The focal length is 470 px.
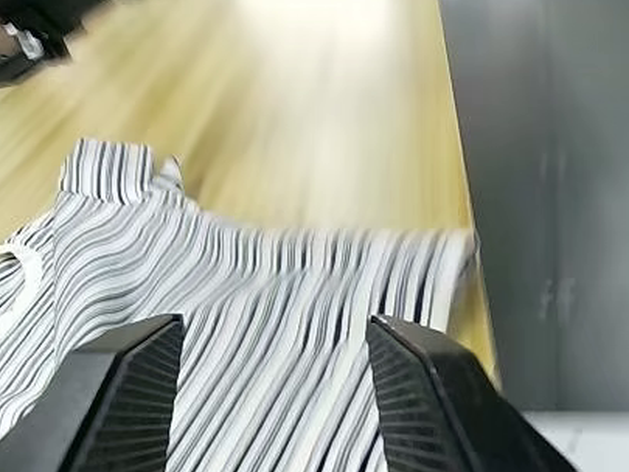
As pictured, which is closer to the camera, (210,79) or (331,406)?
(331,406)

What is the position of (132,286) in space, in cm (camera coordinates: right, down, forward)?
(-11.6, 3.2, 29.1)

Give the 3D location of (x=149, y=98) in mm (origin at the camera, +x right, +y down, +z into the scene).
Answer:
(-208, -170, 612)

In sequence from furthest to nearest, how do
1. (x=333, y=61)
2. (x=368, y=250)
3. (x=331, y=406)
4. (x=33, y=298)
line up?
(x=333, y=61)
(x=33, y=298)
(x=368, y=250)
(x=331, y=406)

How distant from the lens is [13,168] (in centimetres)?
59.9

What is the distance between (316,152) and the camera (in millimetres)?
372

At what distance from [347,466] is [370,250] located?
112 millimetres

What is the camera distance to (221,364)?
0.738 ft

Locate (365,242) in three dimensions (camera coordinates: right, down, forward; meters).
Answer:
(0.027, 0.004, 0.251)

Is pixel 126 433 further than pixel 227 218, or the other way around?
pixel 227 218

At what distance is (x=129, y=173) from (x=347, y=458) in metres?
0.289

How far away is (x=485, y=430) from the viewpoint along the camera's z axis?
5.8cm

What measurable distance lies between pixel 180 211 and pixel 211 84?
0.282m

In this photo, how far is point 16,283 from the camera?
34.8cm

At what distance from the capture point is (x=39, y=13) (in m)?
0.333

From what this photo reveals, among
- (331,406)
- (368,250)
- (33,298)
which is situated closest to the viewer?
(331,406)

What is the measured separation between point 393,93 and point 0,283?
348 mm

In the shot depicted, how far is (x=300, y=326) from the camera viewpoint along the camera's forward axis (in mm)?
227

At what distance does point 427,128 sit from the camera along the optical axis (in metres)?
0.351

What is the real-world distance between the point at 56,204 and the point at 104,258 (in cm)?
10.9

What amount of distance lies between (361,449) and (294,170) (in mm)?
230

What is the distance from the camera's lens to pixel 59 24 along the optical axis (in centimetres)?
34.4
